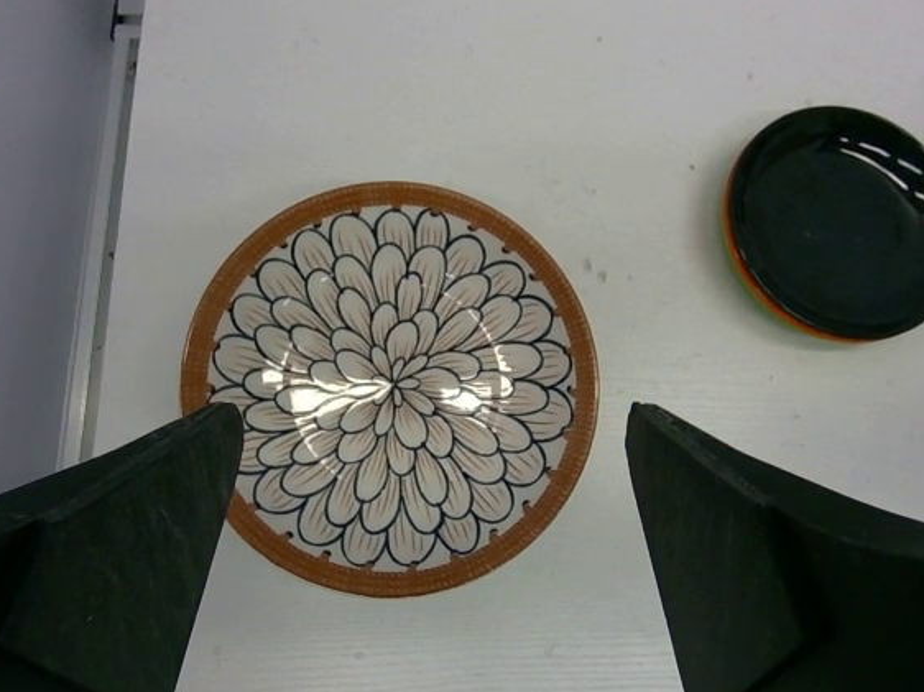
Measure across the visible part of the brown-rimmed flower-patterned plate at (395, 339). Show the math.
Physical size ≈ 20.3 cm
Opposite edges: (314, 198), (475, 576)
Apparent size = √((475 − 314)² + (576 − 198)²) = 411 px
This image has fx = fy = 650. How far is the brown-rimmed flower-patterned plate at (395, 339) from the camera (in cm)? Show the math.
Depth = focal length × physical size ÷ apparent size = 650 × 20.3 ÷ 411 = 32.1 cm
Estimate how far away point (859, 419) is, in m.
0.390
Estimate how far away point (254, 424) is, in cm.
32.4
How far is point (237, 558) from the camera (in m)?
0.364
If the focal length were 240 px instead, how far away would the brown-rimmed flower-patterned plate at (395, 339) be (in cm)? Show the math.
Depth = focal length × physical size ÷ apparent size = 240 × 20.3 ÷ 411 = 11.9 cm
